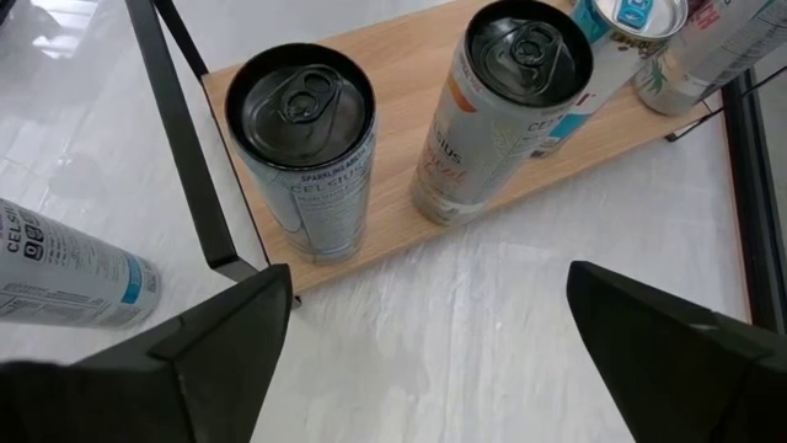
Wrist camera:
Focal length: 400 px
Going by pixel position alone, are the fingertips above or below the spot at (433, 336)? Above.
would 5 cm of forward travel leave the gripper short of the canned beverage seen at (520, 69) Yes.
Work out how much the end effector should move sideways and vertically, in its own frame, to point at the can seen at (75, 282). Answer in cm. Left: 18.3 cm, down: 5.0 cm.
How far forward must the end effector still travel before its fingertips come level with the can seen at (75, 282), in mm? 93 mm.
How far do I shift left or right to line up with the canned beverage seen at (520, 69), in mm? Right: 41 mm.
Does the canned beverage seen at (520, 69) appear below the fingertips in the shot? No.
